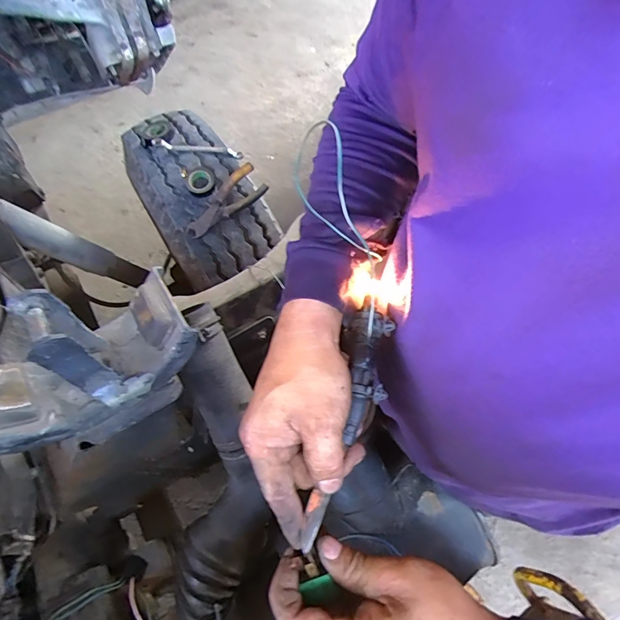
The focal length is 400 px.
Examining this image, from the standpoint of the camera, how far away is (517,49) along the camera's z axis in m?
0.180

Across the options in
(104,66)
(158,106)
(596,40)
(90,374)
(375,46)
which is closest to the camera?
(596,40)

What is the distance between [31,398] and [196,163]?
0.476m

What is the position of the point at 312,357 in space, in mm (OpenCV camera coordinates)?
(2, 33, 280)

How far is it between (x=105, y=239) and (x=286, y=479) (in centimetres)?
130.8

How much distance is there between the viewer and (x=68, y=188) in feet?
5.208

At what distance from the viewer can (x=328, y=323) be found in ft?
0.966

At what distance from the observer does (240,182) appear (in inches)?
27.79

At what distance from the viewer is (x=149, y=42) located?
34.62 inches

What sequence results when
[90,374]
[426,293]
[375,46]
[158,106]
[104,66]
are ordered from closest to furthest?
[426,293]
[375,46]
[90,374]
[104,66]
[158,106]

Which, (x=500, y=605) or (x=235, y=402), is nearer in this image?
(x=235, y=402)

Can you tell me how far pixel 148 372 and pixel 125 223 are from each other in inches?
45.07

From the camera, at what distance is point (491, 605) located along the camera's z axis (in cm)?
103.9

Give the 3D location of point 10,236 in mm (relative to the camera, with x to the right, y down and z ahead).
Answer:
(-470, -115, 628)

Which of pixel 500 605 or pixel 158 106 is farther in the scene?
pixel 158 106

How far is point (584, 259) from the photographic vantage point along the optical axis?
0.581ft

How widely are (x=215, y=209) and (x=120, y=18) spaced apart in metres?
0.476

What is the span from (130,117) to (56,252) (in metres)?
1.127

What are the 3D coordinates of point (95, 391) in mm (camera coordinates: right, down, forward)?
(-219, 84, 408)

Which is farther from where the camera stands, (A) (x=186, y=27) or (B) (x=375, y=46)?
(A) (x=186, y=27)

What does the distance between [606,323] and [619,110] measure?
0.086 meters

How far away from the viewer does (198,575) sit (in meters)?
0.516

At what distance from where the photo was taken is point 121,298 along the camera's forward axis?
4.294ft
